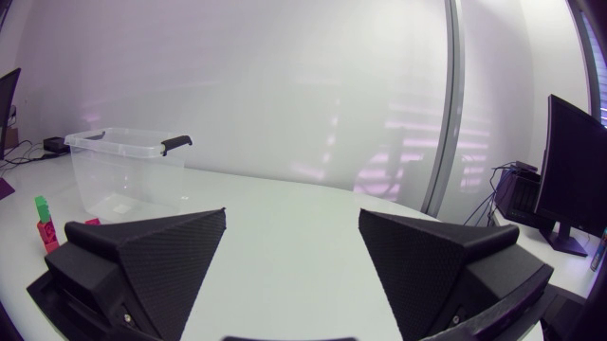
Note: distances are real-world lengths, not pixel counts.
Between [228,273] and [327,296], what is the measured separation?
159 millimetres

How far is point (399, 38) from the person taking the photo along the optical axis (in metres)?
0.722

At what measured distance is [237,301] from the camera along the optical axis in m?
0.242

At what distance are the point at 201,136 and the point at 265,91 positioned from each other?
0.296 metres

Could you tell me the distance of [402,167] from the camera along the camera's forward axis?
84.4 centimetres

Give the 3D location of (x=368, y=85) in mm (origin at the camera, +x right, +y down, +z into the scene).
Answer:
(283, -285, 763)

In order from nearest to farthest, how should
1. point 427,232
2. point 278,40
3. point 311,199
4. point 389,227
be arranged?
point 427,232 < point 389,227 < point 311,199 < point 278,40

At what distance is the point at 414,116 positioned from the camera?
79.8cm

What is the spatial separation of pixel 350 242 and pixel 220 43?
2.570 feet

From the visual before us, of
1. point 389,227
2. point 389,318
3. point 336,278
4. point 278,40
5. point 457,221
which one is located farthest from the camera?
point 457,221

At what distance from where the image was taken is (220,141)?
777mm

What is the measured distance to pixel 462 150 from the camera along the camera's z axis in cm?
84.8

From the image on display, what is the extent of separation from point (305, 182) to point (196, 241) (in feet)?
2.478

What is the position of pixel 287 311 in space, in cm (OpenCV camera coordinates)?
(-1.0, 20.5, 24.0)

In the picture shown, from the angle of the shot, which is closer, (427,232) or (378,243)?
(427,232)

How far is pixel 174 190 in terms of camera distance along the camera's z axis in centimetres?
42.0

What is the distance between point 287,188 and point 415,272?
2.201ft

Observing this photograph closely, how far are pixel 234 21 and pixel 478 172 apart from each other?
1.411m

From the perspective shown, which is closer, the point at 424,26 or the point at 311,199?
the point at 311,199

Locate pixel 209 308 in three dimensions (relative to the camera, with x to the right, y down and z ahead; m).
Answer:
(-0.113, 0.196, 0.217)

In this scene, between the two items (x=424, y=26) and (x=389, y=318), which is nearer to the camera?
(x=389, y=318)

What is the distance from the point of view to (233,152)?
0.789m

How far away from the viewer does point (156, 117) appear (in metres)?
0.738
